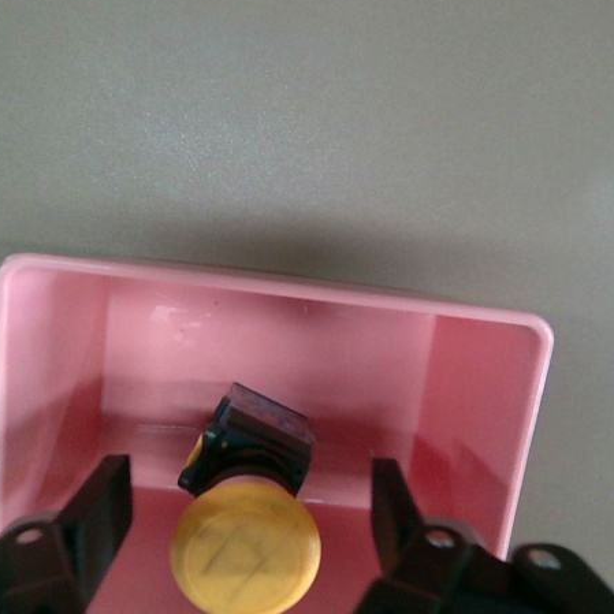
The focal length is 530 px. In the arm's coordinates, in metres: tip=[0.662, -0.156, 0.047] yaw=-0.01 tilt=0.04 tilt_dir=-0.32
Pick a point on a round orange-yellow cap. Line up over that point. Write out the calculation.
Round orange-yellow cap: pixel (248, 550)
Going straight down, the gripper lands at: (255, 480)
Gap right in the image ≈ -0.002 m
Gap up in the image ≈ -0.003 m
Image right, in the arm's axes = (cos(yaw), sin(yaw)) = (cos(-0.01), sin(-0.01)) = (1.000, -0.010)
Image up, in the arm's axes = (-sin(yaw), cos(yaw)) = (0.010, 1.000)
Move = gap right · image right + gap up · image up = -0.002 · (1.000, -0.010) + (-0.003) · (0.010, 1.000) = (-0.002, -0.003) m
New position = tip + move = (0.662, -0.156) + (-0.002, -0.003) = (0.660, -0.159) m
Length of the move = √((-0.002)² + (-0.003)²) = 0.004 m
Lined up before the move (within 0.02 m)? 0.004 < 0.02, so yes
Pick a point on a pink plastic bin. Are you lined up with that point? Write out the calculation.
Pink plastic bin: pixel (56, 369)
Going straight down, the gripper lands at: (255, 480)
Gap right in the image ≈ -0.062 m
Gap up in the image ≈ 0.034 m
Image right, in the arm's axes = (cos(yaw), sin(yaw)) = (cos(-0.01), sin(-0.01)) = (1.000, -0.010)
Image up, in the arm's axes = (-sin(yaw), cos(yaw)) = (0.010, 1.000)
Move = gap right · image right + gap up · image up = -0.062 · (1.000, -0.010) + 0.034 · (0.010, 1.000) = (-0.062, 0.035) m
New position = tip + move = (0.662, -0.156) + (-0.062, 0.035) = (0.600, -0.121) m
Length of the move = √((-0.062)² + 0.035²) = 0.071 m
Lined up (within 0.02 m)? 0.071 ≥ 0.02, so no
